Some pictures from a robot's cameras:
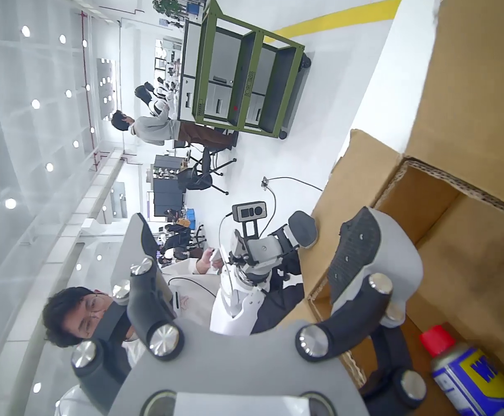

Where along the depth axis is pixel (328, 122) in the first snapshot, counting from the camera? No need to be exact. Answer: Roughly 1.3m.
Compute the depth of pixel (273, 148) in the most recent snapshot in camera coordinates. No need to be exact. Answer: Roughly 1.9m.
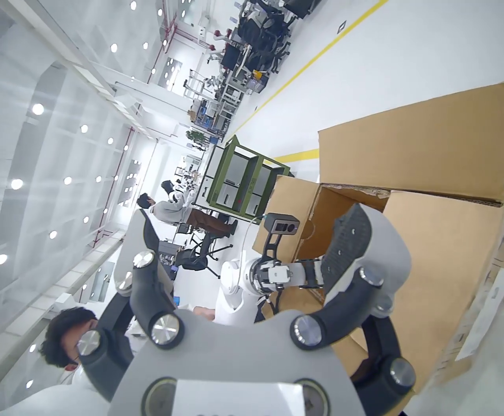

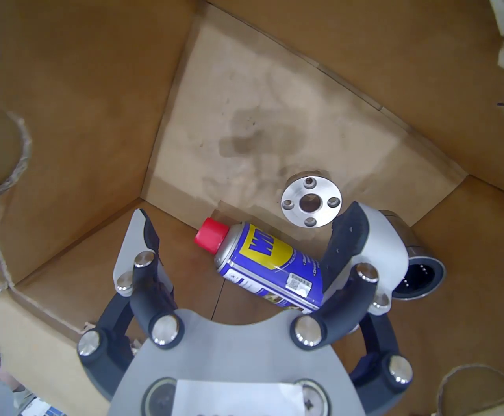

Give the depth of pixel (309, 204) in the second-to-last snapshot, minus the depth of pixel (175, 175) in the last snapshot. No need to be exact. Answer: 0.2m.
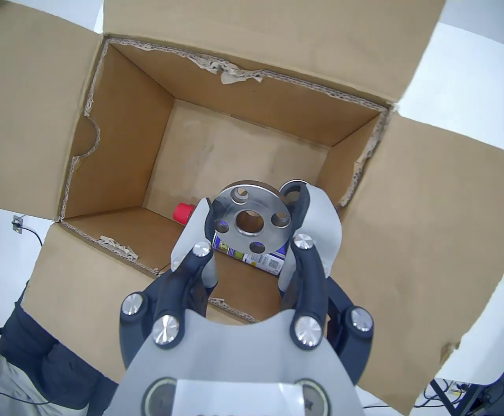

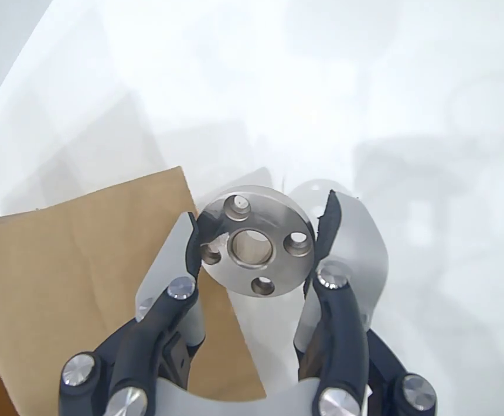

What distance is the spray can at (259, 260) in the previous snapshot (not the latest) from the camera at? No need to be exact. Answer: Roughly 0.3m.
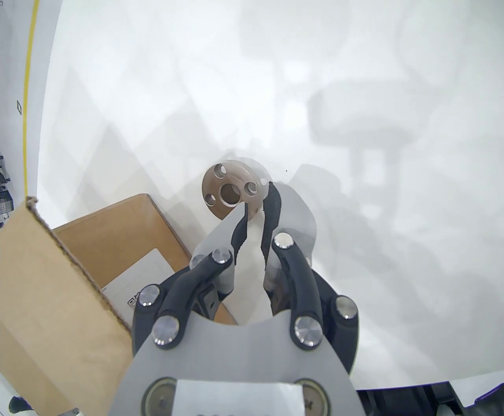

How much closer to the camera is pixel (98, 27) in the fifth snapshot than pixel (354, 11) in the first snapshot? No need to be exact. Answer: 0.7m.
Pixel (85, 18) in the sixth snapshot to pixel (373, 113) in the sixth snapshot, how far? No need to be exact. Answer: Roughly 0.3m.
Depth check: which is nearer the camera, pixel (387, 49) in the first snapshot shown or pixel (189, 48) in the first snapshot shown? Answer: Pixel (387, 49) in the first snapshot shown.
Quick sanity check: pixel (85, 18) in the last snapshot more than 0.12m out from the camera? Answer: Yep.
